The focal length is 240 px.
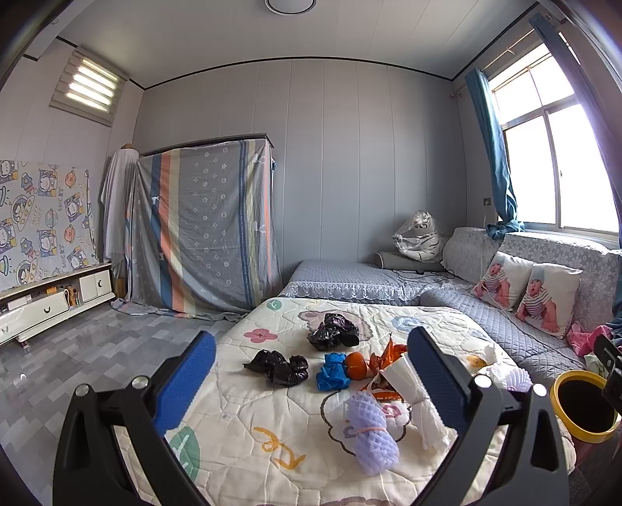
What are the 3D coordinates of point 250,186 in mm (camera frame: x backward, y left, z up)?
(-1923, 521, 672)

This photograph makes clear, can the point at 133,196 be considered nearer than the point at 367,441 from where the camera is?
No

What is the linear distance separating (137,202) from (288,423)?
2581 mm

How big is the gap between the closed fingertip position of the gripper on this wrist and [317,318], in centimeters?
58.0

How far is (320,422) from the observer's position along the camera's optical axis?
29.5 centimetres

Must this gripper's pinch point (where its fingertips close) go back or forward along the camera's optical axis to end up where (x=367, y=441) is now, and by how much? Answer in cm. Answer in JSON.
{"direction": "forward", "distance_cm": 9.3}

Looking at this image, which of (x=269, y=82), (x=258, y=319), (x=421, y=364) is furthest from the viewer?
(x=269, y=82)

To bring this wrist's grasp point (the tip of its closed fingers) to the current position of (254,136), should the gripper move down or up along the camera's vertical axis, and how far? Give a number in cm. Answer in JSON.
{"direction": "up", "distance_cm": 117.1}

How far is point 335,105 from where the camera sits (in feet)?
7.386

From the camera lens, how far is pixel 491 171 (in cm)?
159.2

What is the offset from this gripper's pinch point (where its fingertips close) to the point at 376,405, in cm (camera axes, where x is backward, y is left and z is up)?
(-14.5, -8.9, -15.5)

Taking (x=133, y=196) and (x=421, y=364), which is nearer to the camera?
(x=421, y=364)

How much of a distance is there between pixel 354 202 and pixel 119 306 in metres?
2.789

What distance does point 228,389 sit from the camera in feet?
1.177

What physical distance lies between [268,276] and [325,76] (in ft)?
7.889

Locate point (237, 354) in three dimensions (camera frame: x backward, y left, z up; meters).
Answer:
(-0.479, 0.161, -0.194)

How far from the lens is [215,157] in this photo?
1881 mm

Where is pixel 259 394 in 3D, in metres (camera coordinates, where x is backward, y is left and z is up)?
(-0.355, 0.087, -0.218)

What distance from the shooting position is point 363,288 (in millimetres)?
1572

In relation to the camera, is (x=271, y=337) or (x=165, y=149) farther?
(x=165, y=149)

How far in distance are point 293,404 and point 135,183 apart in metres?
2.654

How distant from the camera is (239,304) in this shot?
207.5 centimetres

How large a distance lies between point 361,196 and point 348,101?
114.9cm

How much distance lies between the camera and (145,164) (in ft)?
6.191

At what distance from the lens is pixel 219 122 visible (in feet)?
7.562

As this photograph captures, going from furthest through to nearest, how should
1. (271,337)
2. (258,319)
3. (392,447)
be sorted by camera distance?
1. (258,319)
2. (271,337)
3. (392,447)

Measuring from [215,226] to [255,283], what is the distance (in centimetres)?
62.6
